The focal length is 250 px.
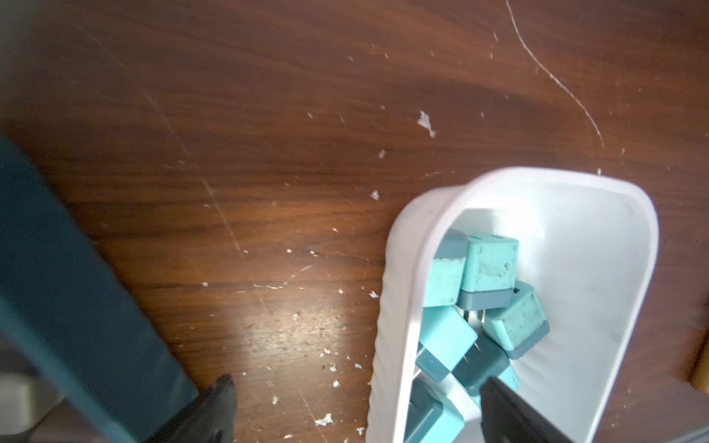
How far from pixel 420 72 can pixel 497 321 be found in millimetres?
168

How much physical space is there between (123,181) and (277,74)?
0.304 ft

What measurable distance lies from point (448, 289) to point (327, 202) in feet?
0.31

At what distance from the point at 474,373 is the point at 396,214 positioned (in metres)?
0.13

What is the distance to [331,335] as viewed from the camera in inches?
6.97

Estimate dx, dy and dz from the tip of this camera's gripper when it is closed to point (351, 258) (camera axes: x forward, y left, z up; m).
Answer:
(0.073, 0.002, 0.031)

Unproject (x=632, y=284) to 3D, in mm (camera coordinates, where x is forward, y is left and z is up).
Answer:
(154, -173, -33)

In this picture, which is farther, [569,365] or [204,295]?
[569,365]

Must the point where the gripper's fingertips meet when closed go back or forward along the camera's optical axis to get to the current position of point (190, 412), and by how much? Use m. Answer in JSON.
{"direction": "back", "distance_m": 0.024}

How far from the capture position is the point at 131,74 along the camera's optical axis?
116 millimetres

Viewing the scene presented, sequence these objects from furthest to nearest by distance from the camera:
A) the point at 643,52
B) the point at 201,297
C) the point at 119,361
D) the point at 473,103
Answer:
the point at 643,52 → the point at 473,103 → the point at 201,297 → the point at 119,361

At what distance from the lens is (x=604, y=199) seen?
0.14 m

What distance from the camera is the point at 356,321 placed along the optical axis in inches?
7.08

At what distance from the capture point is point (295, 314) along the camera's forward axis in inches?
6.53

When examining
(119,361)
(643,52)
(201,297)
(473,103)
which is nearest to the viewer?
(119,361)

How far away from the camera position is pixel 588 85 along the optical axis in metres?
0.20

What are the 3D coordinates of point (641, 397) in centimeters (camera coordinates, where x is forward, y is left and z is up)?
(30.4, -35.5, -19.5)

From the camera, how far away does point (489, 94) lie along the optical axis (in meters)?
0.17

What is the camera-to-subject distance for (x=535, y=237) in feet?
0.66

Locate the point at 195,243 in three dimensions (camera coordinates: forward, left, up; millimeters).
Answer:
(140, 89, -8)

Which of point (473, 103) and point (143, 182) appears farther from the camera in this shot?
point (473, 103)

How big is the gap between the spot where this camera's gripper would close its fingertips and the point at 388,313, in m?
0.06

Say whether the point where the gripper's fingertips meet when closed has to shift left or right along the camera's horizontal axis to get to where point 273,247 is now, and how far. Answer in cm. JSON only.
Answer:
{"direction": "left", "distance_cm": 4.9}

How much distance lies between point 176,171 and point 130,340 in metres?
0.08

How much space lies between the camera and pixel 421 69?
0.509 feet

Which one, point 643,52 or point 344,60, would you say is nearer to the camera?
point 344,60
